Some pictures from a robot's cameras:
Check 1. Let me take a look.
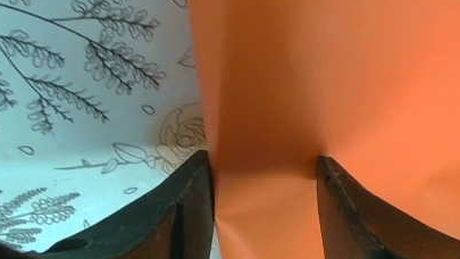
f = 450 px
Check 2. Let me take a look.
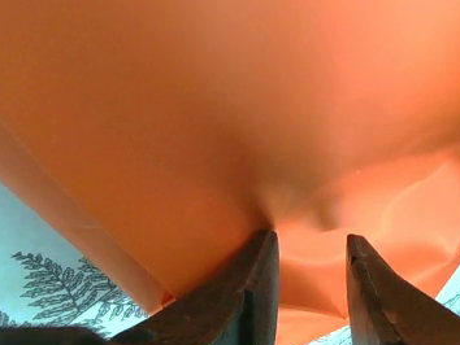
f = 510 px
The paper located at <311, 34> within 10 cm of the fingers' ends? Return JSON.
{"result": true}
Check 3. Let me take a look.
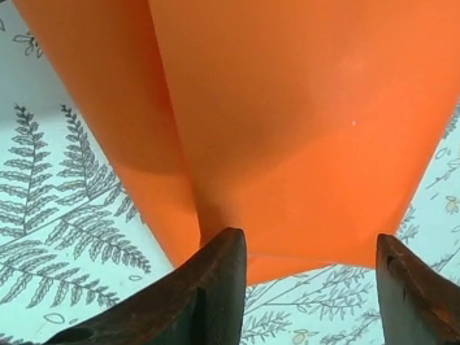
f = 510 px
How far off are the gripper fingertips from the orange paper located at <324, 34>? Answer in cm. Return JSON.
{"result_cm": 6.5}
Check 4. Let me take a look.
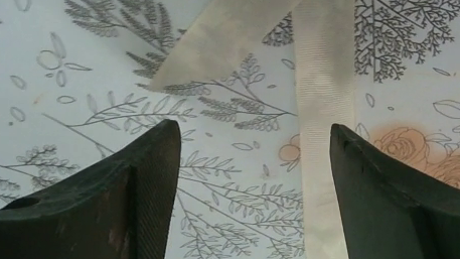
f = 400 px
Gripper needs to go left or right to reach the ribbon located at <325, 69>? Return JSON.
{"result": "right"}
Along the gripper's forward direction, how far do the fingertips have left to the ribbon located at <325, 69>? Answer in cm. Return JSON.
{"result_cm": 2.6}
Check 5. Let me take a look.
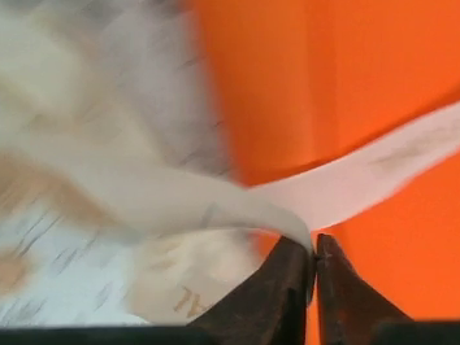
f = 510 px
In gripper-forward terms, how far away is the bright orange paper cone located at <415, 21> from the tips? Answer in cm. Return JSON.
{"result_cm": 11.0}
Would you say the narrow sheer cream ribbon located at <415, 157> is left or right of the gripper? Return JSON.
{"result": "right"}
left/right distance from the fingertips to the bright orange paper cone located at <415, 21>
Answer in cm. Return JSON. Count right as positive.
{"right_cm": 4.4}
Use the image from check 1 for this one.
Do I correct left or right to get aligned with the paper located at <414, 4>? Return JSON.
{"result": "right"}
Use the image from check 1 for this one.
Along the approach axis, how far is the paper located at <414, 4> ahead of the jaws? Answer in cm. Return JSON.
{"result_cm": 4.7}
